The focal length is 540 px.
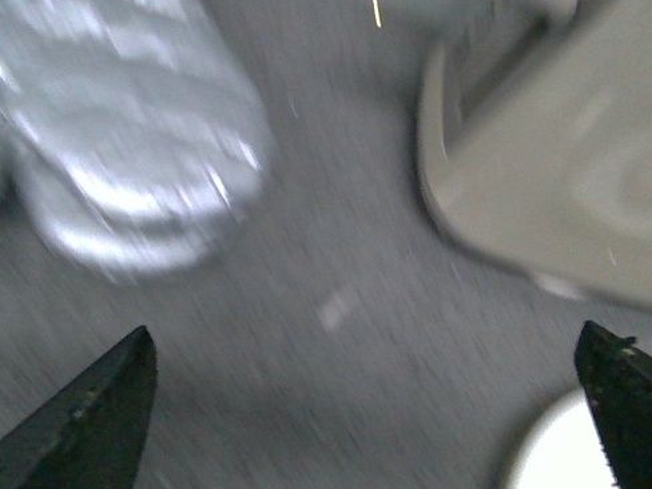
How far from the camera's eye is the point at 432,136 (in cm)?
28.9

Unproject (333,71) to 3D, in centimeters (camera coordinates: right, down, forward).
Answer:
(0.5, -11.0, 33.9)

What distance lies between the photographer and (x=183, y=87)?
230 mm

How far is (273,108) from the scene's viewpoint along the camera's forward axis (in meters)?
0.307

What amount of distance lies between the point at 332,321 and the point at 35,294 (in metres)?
0.133

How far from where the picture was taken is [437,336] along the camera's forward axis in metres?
0.282

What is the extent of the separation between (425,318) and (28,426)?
0.232 m

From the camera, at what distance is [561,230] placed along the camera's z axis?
0.843 ft

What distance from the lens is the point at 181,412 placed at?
0.715 feet

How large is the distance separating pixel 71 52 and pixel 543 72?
0.654 ft

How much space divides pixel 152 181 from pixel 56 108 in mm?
52

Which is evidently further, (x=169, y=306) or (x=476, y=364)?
(x=476, y=364)

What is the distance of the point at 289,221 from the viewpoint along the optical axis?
0.915ft

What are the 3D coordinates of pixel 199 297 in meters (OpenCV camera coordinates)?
(-0.058, 0.024, 0.242)

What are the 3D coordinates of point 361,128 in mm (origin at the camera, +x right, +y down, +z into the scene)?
(21, -70, 326)

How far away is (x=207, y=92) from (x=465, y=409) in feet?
0.643

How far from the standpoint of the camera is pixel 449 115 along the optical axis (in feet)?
0.903

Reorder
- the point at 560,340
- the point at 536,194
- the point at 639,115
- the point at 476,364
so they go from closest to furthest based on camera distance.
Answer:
the point at 639,115 → the point at 536,194 → the point at 476,364 → the point at 560,340

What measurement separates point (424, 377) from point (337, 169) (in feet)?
0.405

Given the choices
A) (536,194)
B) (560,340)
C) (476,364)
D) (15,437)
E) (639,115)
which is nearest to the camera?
(15,437)

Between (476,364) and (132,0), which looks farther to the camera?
(476,364)

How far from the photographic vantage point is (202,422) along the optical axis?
21.9 cm

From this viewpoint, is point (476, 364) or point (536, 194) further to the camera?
point (476, 364)
